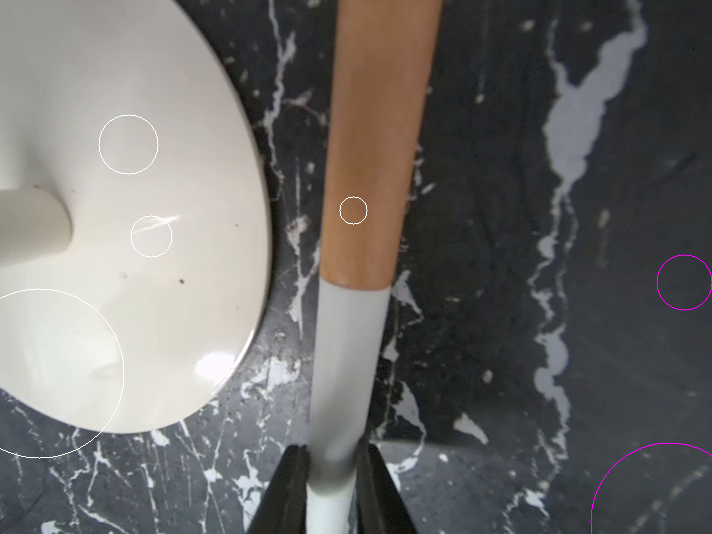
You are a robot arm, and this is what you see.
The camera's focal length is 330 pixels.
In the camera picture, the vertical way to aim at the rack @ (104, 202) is up.
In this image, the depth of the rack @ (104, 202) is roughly 9.3 cm.
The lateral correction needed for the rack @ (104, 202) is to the left.
